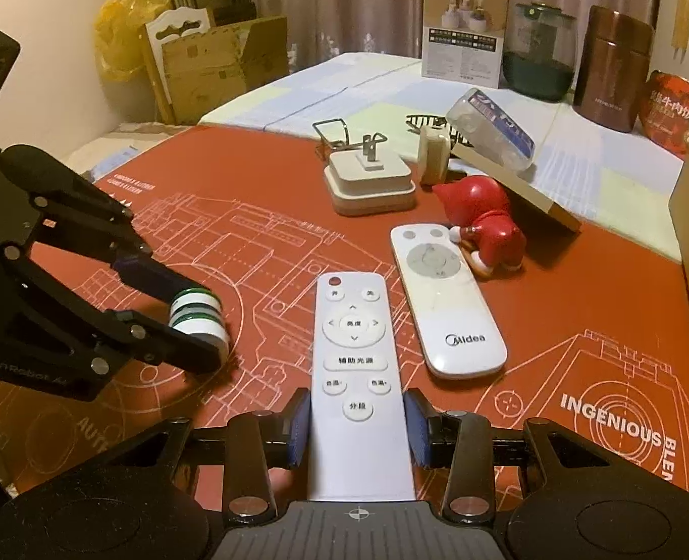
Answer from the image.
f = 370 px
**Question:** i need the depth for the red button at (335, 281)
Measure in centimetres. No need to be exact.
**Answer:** Approximately 20 cm

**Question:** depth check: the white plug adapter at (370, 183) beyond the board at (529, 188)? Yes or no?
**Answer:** Yes

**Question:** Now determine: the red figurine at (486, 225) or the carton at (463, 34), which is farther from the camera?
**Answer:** The carton

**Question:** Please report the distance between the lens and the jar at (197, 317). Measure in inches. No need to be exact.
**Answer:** Approximately 7 in

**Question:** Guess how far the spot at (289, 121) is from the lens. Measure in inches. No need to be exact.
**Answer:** Approximately 17 in

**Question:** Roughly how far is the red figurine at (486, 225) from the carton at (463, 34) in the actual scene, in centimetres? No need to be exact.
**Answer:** Approximately 47 cm

